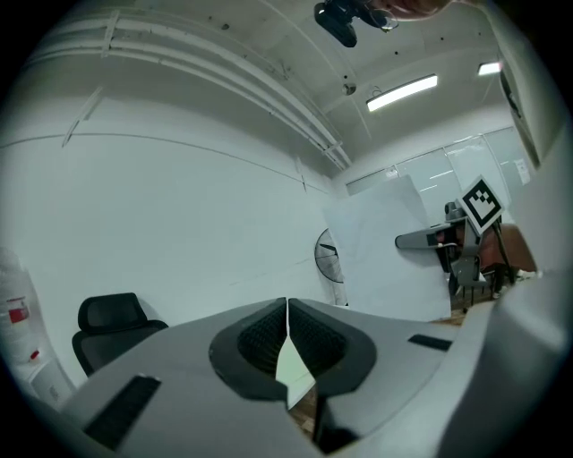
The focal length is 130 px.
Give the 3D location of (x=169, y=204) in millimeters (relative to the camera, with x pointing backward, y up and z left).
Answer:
(-695, 162, 738)

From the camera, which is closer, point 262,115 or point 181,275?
point 181,275

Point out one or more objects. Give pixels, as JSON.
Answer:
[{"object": "paper", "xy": [381, 256]}]

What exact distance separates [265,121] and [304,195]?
52.66 inches

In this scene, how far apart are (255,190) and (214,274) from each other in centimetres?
83.8

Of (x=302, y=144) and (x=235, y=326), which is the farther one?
(x=302, y=144)

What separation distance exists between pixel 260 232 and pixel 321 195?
64.08 inches

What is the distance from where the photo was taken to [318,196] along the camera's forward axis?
2.250m

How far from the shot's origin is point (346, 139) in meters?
2.704

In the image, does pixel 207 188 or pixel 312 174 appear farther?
pixel 312 174

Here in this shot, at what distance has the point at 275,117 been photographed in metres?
2.018

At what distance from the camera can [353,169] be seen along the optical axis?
2728 millimetres

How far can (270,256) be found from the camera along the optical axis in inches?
47.01

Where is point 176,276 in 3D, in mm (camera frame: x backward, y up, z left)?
(-641, -276, 638)

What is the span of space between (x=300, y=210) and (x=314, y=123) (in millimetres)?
1206

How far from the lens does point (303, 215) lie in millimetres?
1746

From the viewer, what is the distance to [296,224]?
1.591 metres

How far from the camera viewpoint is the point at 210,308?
72.6 centimetres
